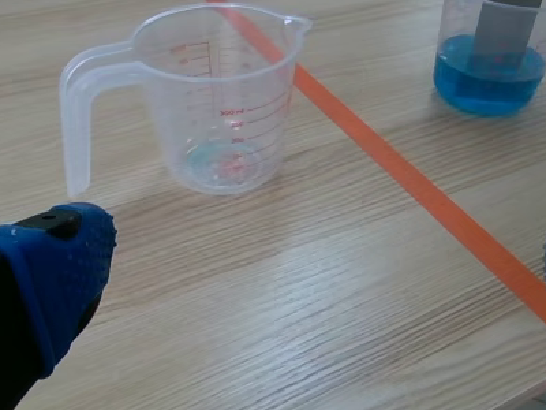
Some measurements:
By my estimate, pixel (335, 100) is 41.6 centimeters from the camera.
Pixel (475, 34) is at a depth of 36.6 centimeters.
Looking at pixel (217, 167) and pixel (68, 287), the camera sits closer to pixel (68, 287).
The image puts pixel (284, 364) at a depth of 24.1 centimeters.
